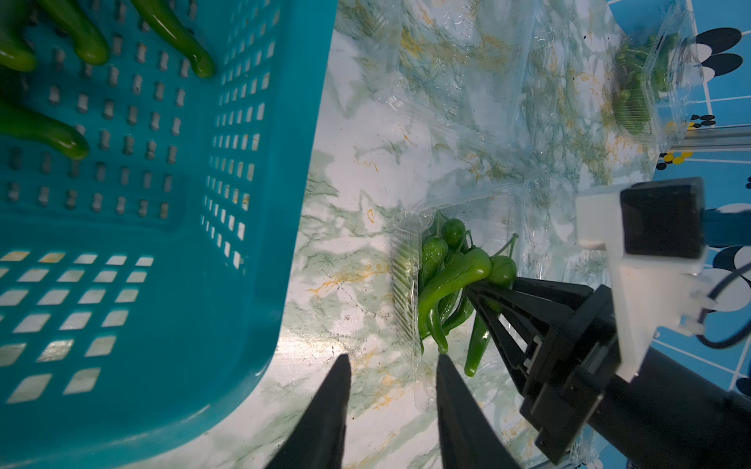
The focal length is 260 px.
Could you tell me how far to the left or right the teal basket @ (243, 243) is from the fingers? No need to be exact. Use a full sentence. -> Lining my fingers up with the teal basket @ (243, 243) takes a sideways move of 53 millimeters left.
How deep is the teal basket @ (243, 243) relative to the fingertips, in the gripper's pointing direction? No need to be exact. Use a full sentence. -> Looking down the gripper's axis, the fingertips are behind the teal basket @ (243, 243) by 21 millimeters.
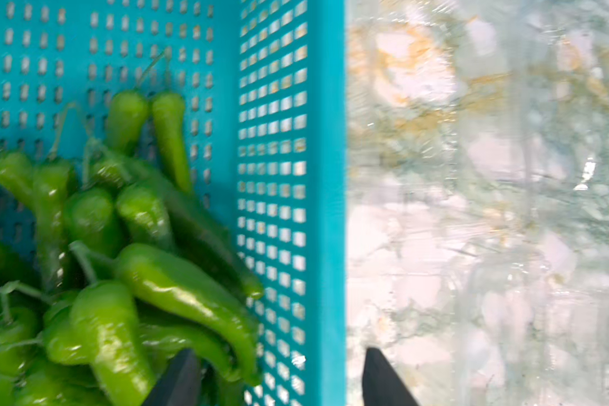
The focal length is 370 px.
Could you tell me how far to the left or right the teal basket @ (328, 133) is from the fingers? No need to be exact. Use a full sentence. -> Lining my fingers up with the teal basket @ (328, 133) takes a sideways move of 26 millimeters right.
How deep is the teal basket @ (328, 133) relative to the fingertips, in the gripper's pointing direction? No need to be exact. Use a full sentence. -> Looking down the gripper's axis, the fingertips are behind the teal basket @ (328, 133) by 89 millimeters.
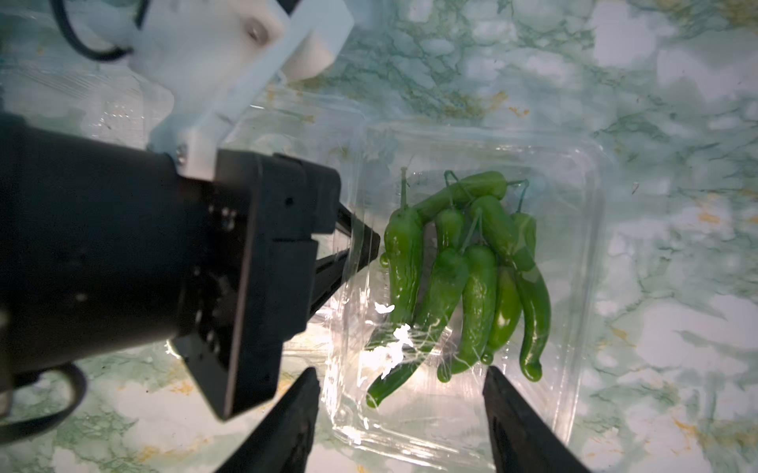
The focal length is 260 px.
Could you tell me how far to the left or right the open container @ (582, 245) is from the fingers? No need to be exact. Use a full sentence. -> Lining my fingers up with the open container @ (582, 245) takes a sideways move of 138 millimeters right.
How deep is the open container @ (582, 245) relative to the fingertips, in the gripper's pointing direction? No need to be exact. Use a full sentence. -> Looking down the gripper's axis, the fingertips are behind the open container @ (582, 245) by 108 millimeters.
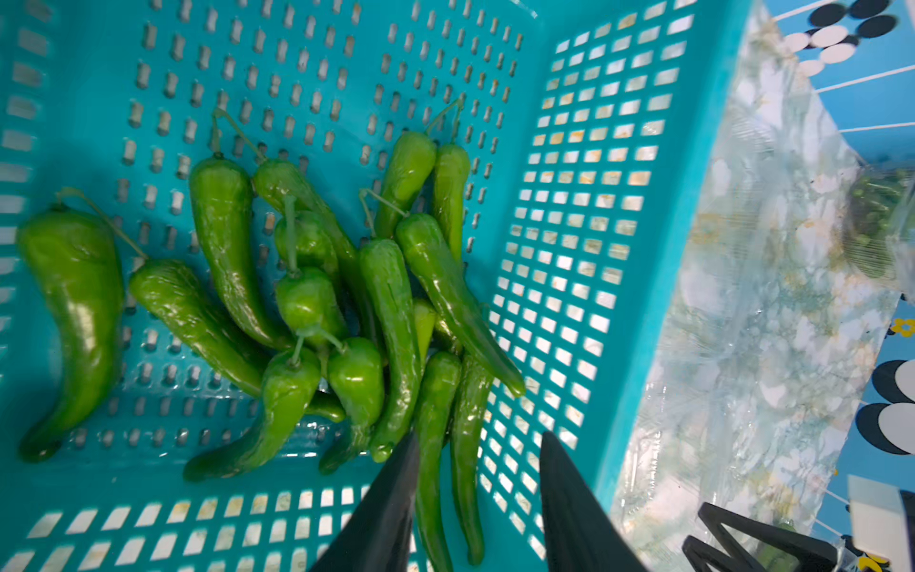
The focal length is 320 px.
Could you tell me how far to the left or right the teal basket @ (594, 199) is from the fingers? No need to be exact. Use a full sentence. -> Lining my fingers up with the teal basket @ (594, 199) takes a sideways move of 66 millimeters right.
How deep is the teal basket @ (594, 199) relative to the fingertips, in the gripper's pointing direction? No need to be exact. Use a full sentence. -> Looking down the gripper's axis, the fingertips are behind the teal basket @ (594, 199) by 107 millimeters.
